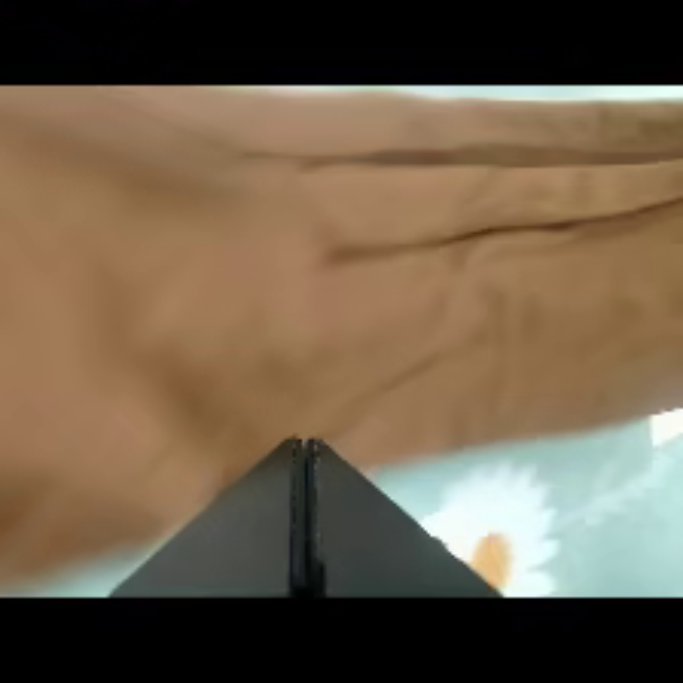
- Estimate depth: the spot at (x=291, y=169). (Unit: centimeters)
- Around 30.6 cm
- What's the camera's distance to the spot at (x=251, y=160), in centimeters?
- Around 29.4 cm
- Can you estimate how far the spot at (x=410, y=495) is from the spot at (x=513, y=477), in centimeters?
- Around 7.9 cm
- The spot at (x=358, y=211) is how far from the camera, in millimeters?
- Around 328 mm
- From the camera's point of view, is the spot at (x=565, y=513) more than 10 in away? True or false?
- True
